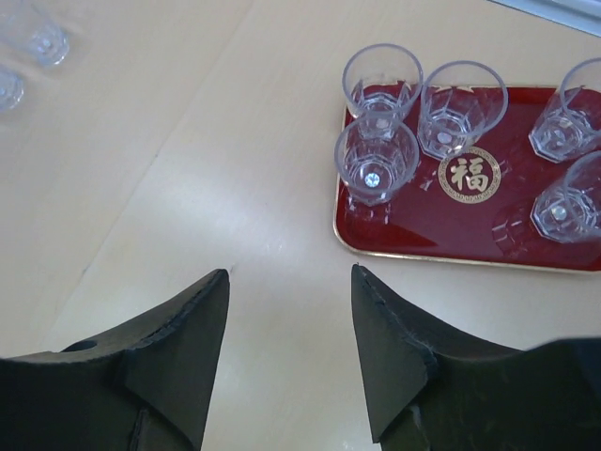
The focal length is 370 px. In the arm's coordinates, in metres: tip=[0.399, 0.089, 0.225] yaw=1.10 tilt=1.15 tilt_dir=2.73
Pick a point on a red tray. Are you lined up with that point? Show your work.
Red tray: pixel (441, 218)
Going straight down, the gripper lands at: (325, 306)
Error right in the picture ≈ 0.108 m
Error up in the picture ≈ 0.075 m
Picture right, in the arm's axes = (cos(yaw), sin(yaw)) = (cos(1.10), sin(1.10)) = (0.454, 0.891)
Picture up, in the arm's axes = (-sin(yaw), cos(yaw)) = (-0.891, 0.454)
Move = error right * picture right + error up * picture up = 0.108 * (0.454, 0.891) + 0.075 * (-0.891, 0.454) = (-0.018, 0.130) m
New position = tip + move = (0.399, 0.089) + (-0.018, 0.130) = (0.381, 0.219) m
Length of the move = sqrt((-0.018)^2 + 0.130^2) = 0.131 m
Lined up (within 0.02 m)? 0.131 >= 0.02, so no
